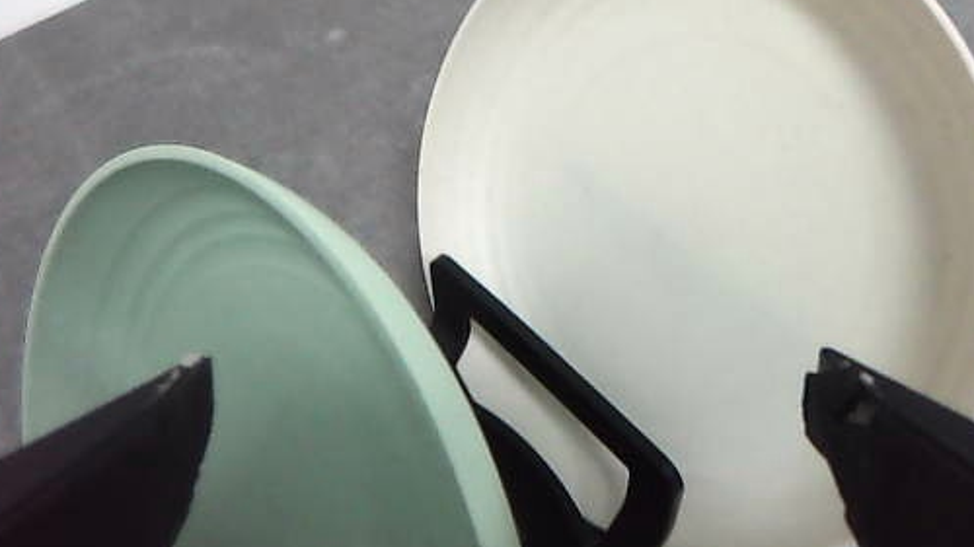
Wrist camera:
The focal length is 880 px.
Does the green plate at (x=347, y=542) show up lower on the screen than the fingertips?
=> Yes.
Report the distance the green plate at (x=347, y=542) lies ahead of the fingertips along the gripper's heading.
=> Around 5.5 centimeters to go.
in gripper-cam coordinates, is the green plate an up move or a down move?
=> In the picture, down.
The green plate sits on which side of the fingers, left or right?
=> Left!
